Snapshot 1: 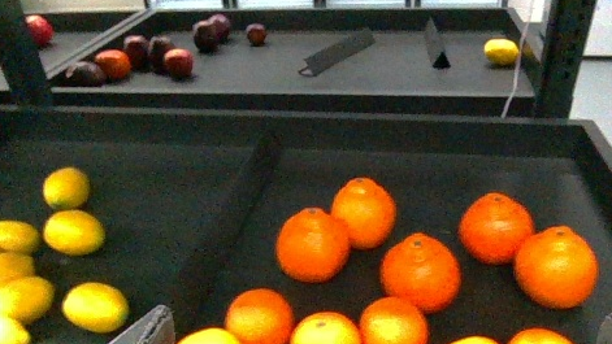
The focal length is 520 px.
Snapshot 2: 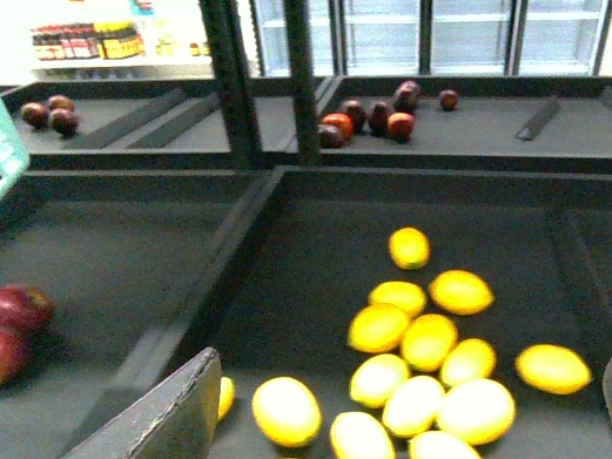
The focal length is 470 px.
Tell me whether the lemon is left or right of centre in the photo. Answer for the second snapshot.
right
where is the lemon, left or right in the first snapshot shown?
left
